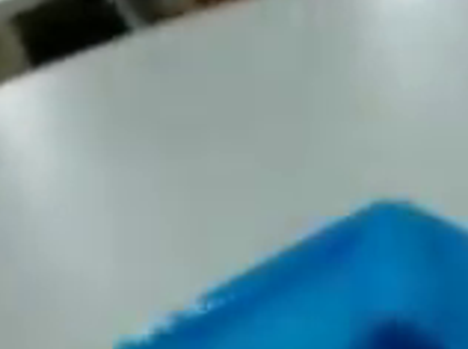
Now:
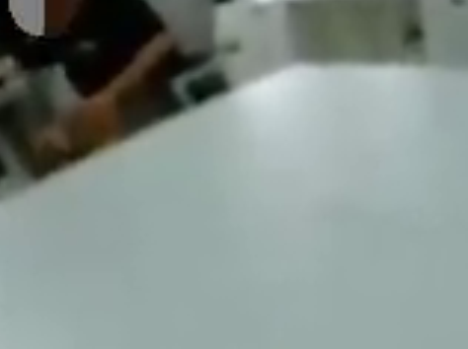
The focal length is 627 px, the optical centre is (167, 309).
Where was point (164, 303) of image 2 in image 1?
[320, 121]
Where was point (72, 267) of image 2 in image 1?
[214, 86]
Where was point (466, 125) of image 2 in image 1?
out of view
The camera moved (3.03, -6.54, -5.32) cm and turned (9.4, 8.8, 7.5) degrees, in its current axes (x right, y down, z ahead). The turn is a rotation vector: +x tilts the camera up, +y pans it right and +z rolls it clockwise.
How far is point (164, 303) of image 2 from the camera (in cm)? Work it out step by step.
Match in image 1: (320, 121)
Lens distortion: too large to triangulate
Depth: about 50.1 cm
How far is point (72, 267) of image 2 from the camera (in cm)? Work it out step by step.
Match in image 1: (214, 86)
Lens distortion: too large to triangulate
Depth: about 60.1 cm
